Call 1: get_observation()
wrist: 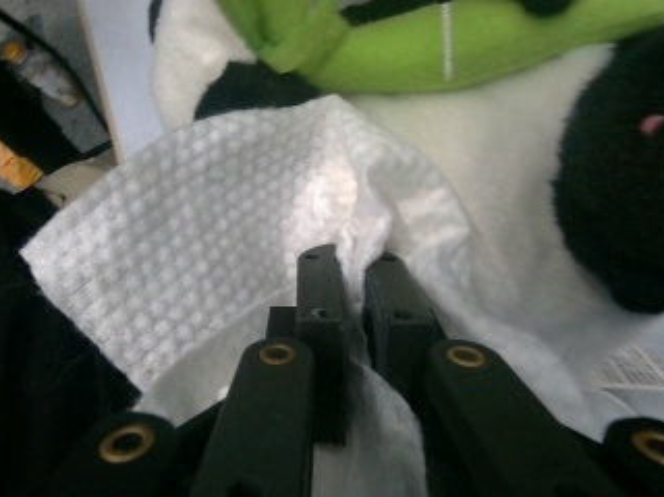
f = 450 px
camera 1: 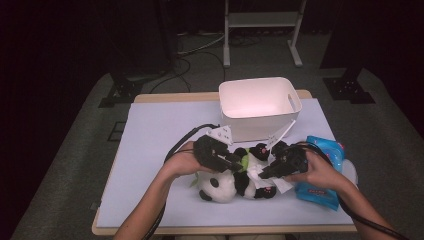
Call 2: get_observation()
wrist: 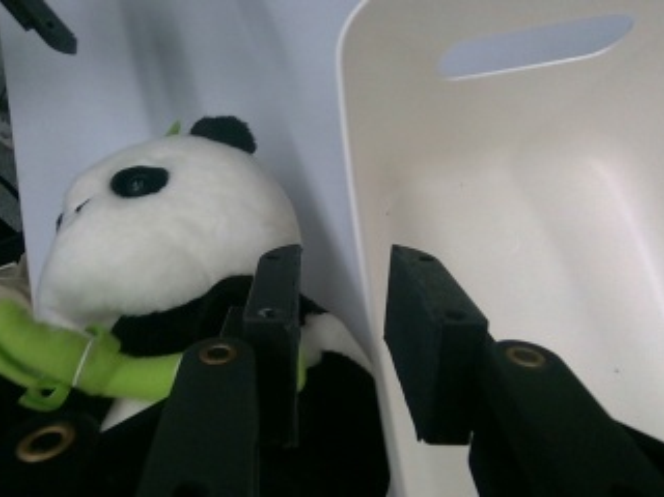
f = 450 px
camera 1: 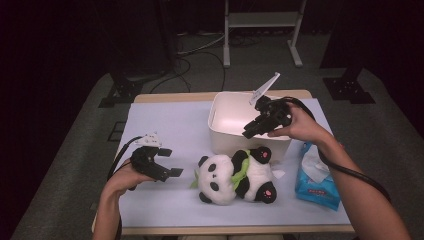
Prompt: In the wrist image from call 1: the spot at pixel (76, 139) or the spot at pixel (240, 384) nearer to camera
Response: The spot at pixel (240, 384)

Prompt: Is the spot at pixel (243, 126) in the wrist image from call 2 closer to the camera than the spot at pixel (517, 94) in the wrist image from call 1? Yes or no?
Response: No

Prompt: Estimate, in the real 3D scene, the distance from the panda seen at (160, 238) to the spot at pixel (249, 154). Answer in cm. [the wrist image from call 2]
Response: 7.4 cm

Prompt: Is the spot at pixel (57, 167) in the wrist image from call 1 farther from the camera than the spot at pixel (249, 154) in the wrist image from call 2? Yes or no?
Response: Yes

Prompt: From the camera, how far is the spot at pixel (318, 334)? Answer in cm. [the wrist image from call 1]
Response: 7.5 cm

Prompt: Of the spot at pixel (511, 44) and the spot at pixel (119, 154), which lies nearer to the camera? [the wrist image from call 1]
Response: The spot at pixel (511, 44)

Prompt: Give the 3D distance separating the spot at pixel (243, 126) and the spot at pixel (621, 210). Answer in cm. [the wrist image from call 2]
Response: 22.4 cm

